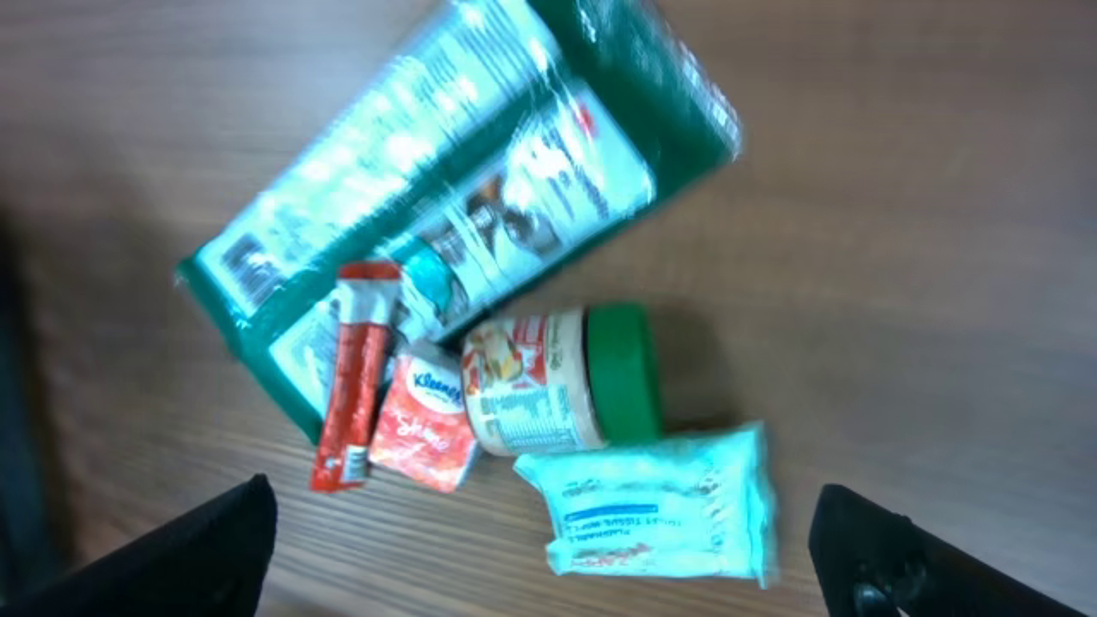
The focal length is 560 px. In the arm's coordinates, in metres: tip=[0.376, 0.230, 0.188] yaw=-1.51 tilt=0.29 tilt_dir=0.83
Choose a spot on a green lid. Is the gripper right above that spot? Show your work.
Green lid: at (623, 374)
Spot straight below the gripper: (618, 311)
Error right in the image ~ 0.004 m
Error up in the image ~ -0.023 m
Image right, in the arm's axes = (cos(yaw), sin(yaw)) = (cos(-1.51), sin(-1.51)) = (0.061, -0.998)
Image up, in the arm's axes = (-sin(yaw), cos(yaw)) = (0.998, 0.061)
Move = error right * image right + error up * image up = 0.004 * (0.061, -0.998) + (-0.023) * (0.998, 0.061) = (-0.023, -0.005) m
Goal = tip + move = (0.376, 0.230) + (-0.023, -0.005) = (0.353, 0.225) m
Distance to move = sqrt((-0.023)**2 + (-0.005)**2) = 0.024 m
Lined up (within 0.02 m)? 0.024 >= 0.02, so no
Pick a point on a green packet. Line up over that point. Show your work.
Green packet: at (542, 117)
Spot straight below the gripper: (618, 311)
Error right in the image ~ -0.043 m
Error up in the image ~ 0.086 m
Image right, in the arm's axes = (cos(yaw), sin(yaw)) = (cos(-1.51), sin(-1.51)) = (0.061, -0.998)
Image up, in the arm's axes = (-sin(yaw), cos(yaw)) = (0.998, 0.061)
Move = error right * image right + error up * image up = -0.043 * (0.061, -0.998) + 0.086 * (0.998, 0.061) = (0.083, 0.048) m
Goal = tip + move = (0.376, 0.230) + (0.083, 0.048) = (0.459, 0.278) m
Distance to move = sqrt(0.083**2 + 0.048**2) = 0.096 m
Lined up before moving (within 0.02 m)? 0.096 >= 0.02, so no
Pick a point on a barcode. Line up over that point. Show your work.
Barcode: at (257, 275)
Spot straight below the gripper: (618, 311)
Error right in the image ~ -0.212 m
Error up in the image ~ 0.002 m
Image right, in the arm's axes = (cos(yaw), sin(yaw)) = (cos(-1.51), sin(-1.51)) = (0.061, -0.998)
Image up, in the arm's axes = (-sin(yaw), cos(yaw)) = (0.998, 0.061)
Move = error right * image right + error up * image up = -0.212 * (0.061, -0.998) + 0.002 * (0.998, 0.061) = (-0.011, 0.212) m
Goal = tip + move = (0.376, 0.230) + (-0.011, 0.212) = (0.365, 0.442) m
Distance to move = sqrt((-0.011)**2 + 0.212**2) = 0.212 m
Lined up before moving (within 0.02 m)? 0.212 >= 0.02, so no
